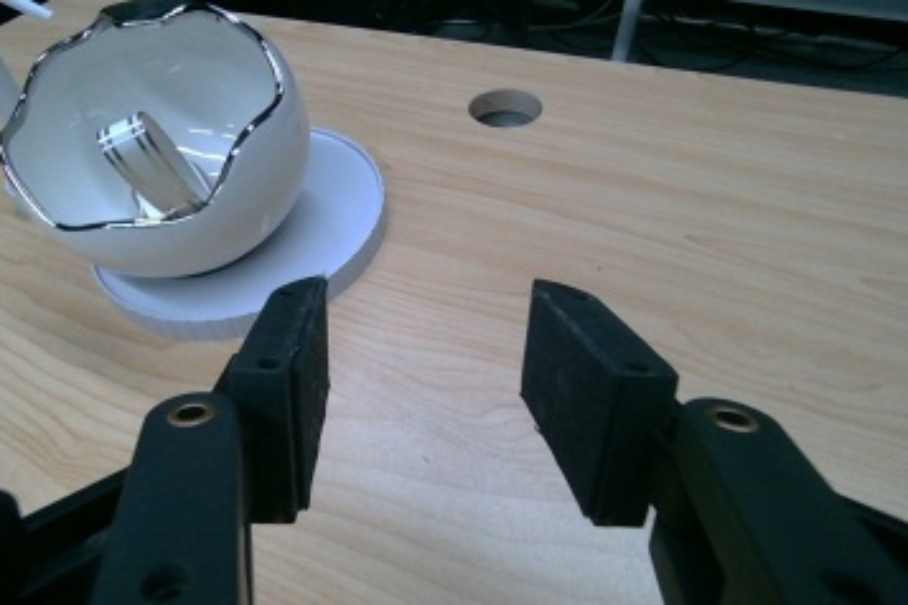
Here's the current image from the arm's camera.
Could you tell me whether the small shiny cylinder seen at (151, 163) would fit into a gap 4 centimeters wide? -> yep
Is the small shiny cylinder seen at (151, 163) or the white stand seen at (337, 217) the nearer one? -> The small shiny cylinder sits closer.
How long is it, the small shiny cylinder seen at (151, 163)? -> I'd put the small shiny cylinder seen at (151, 163) at 4.4 centimeters.
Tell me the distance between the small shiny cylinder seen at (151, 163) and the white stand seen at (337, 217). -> approx 11.8 centimeters
